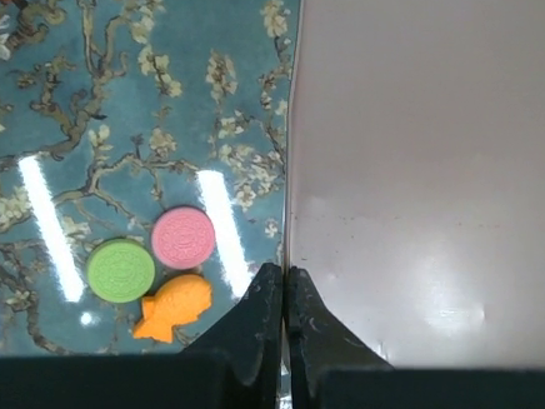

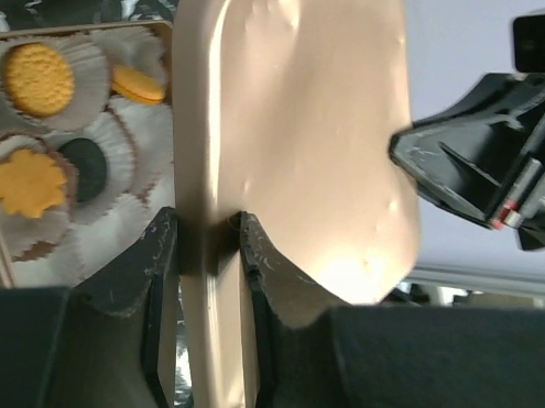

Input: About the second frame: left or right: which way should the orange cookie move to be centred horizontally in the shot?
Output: right
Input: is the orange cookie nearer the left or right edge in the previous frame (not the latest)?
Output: left
